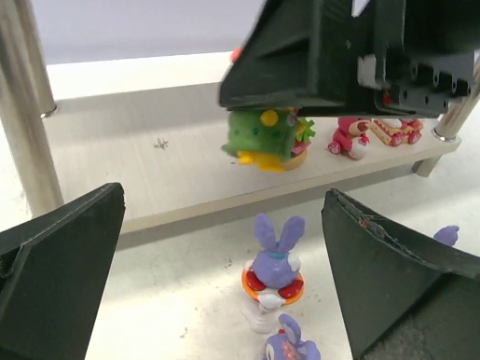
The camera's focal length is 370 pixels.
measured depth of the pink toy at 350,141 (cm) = 39
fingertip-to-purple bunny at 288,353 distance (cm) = 16
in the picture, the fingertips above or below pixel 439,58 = below
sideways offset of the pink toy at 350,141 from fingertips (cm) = 13 to the right
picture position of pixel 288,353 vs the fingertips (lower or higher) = lower
